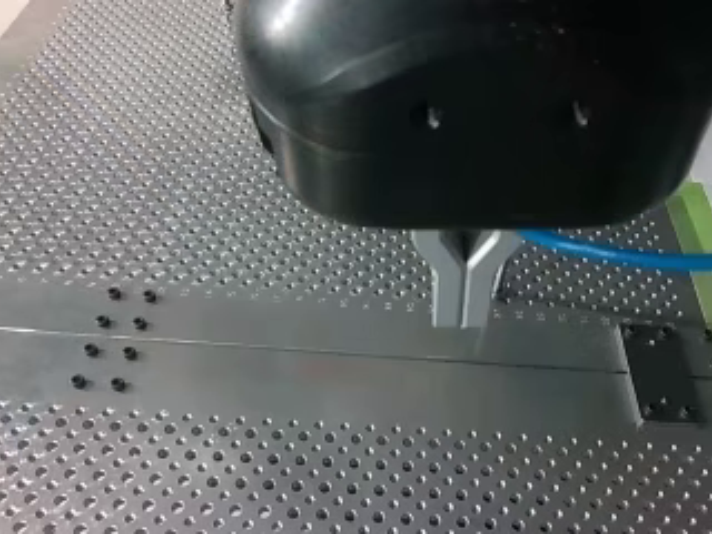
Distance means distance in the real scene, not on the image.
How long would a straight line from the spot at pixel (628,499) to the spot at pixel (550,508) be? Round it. Approximately 0.06 m.
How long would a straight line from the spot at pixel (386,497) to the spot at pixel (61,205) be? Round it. Approximately 0.43 m.
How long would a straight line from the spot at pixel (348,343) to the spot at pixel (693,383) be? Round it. Approximately 0.30 m.
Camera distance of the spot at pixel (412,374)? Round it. The depth is 0.56 m.
